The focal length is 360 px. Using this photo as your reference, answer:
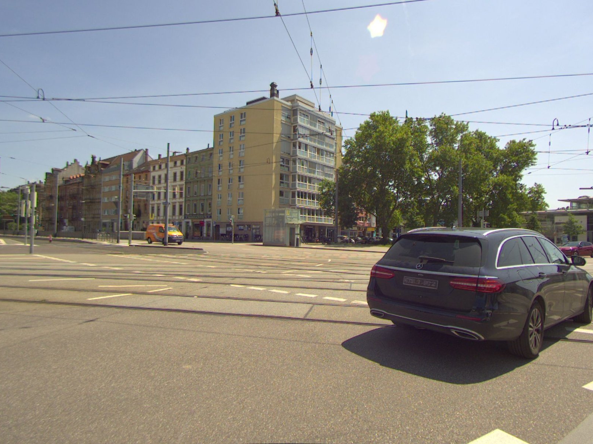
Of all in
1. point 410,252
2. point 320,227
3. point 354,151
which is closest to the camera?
point 410,252

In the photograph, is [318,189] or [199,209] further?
[199,209]

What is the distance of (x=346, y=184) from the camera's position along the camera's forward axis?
60.6 meters

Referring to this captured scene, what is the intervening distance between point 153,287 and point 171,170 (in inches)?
2927

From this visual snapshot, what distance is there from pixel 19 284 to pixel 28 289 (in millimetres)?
685

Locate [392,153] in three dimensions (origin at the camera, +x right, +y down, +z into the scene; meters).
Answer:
(12.74, -8.74, 48.90)

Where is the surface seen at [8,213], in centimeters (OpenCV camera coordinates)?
(-5340, -153, 6667)

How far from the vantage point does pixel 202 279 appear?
974cm

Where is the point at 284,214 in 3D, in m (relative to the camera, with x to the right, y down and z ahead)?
(-1.44, -0.82, 41.88)

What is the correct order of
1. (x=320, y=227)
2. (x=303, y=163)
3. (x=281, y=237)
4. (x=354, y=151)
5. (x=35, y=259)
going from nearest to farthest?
1. (x=35, y=259)
2. (x=281, y=237)
3. (x=354, y=151)
4. (x=303, y=163)
5. (x=320, y=227)

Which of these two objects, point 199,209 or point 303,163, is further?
point 199,209

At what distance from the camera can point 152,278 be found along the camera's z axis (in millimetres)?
9587

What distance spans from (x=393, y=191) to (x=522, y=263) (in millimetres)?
59472

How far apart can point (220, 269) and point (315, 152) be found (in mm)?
55961

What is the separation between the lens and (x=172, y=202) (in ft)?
256

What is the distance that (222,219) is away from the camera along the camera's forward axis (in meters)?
66.2

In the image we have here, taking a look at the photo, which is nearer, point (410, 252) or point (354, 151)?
point (410, 252)

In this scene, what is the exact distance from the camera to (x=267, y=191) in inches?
2335

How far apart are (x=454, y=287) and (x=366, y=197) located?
54.0 meters

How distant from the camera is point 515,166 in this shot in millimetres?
59976

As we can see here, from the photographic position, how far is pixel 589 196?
76571mm

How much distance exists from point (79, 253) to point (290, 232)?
90.8 ft

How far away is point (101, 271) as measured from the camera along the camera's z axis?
35.8 ft
